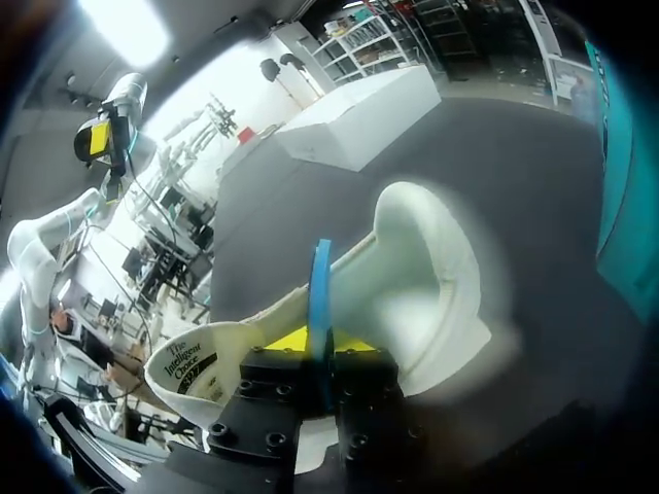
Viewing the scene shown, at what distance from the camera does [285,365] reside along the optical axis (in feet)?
0.235

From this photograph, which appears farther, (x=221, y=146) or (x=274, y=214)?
(x=221, y=146)

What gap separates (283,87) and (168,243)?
12.707 feet

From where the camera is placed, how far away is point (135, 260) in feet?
11.292

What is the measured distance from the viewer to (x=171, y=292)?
226.1 cm

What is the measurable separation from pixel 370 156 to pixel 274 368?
1.179ft

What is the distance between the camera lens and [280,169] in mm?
646

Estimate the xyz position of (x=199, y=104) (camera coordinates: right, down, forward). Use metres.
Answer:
(-0.894, -1.051, 1.125)

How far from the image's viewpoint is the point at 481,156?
0.673 ft

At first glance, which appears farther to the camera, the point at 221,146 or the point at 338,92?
the point at 221,146

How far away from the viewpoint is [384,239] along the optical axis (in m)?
0.122

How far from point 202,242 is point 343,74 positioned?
4.550m

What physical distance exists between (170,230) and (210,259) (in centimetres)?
53.1

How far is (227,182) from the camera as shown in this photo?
1.240 m

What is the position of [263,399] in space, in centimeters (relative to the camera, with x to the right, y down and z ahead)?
(-2.1, 5.3, 6.1)

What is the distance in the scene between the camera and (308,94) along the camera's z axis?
3.864m

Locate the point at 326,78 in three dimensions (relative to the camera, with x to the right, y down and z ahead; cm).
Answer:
(9.3, -382.1, 376.7)

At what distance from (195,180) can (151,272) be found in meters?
2.706

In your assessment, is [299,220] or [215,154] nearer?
[299,220]

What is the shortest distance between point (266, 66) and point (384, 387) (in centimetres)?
490.0

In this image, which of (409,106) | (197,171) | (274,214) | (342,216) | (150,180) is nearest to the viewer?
(342,216)

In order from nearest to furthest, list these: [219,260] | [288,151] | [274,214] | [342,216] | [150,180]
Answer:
[342,216]
[274,214]
[219,260]
[288,151]
[150,180]

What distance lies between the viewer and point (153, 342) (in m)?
1.526
